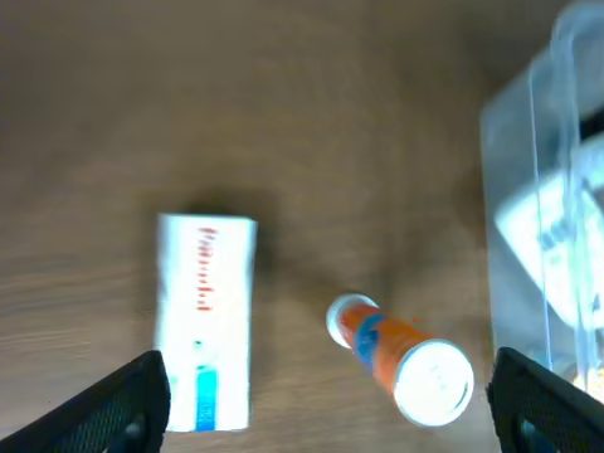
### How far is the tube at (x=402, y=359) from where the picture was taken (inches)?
5.3in.

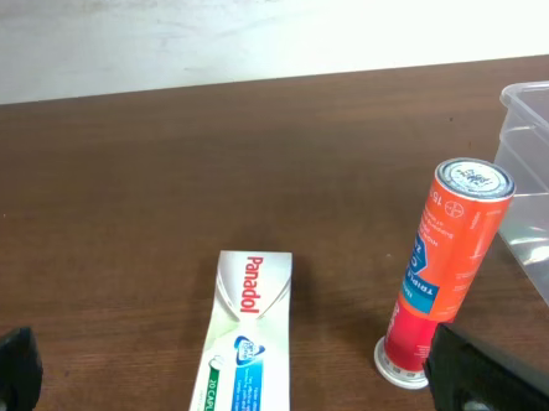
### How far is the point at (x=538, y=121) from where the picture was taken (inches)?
10.4in.

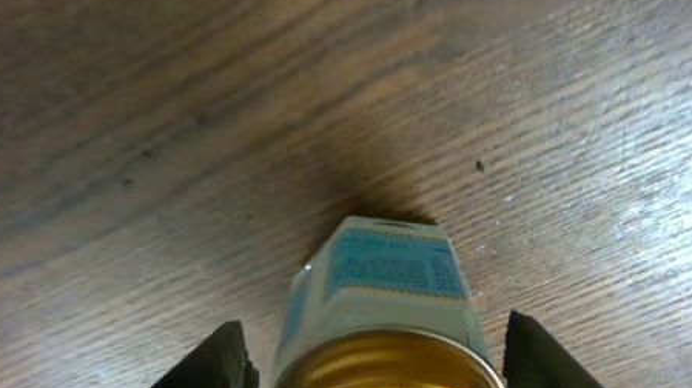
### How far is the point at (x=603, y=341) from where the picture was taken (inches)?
5.1in.

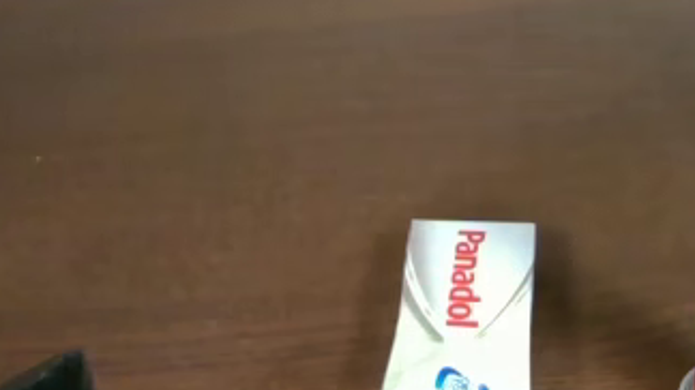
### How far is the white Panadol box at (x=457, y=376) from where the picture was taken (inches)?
9.0in.

